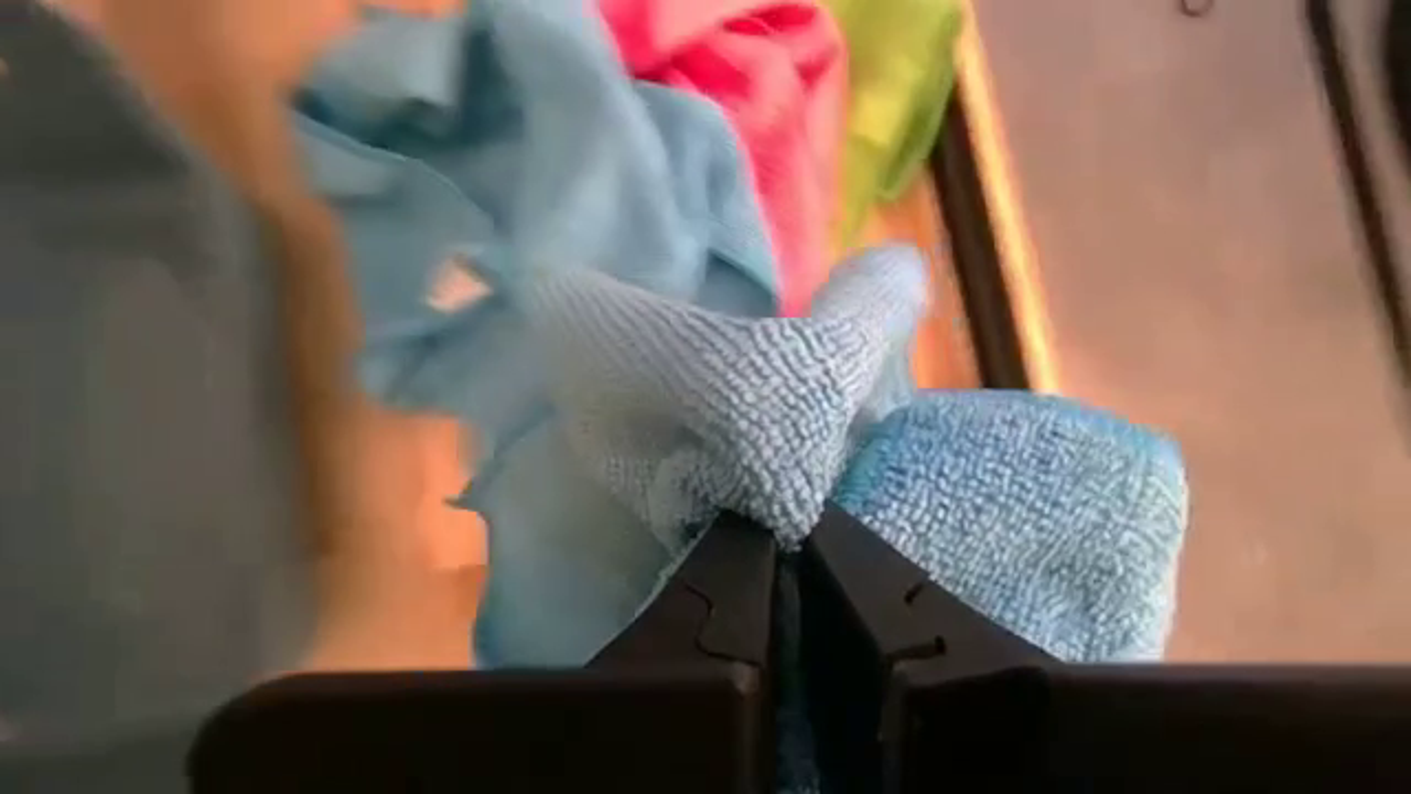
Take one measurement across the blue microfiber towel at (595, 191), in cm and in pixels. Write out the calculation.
Physical size ≈ 17.4 cm
Edges: (350, 257), (740, 152)
Size in pixels = sqrt((740 - 350)^2 + (257 - 152)^2) = 404 px
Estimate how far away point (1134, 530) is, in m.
0.12
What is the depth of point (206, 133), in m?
0.33
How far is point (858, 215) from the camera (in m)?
0.34
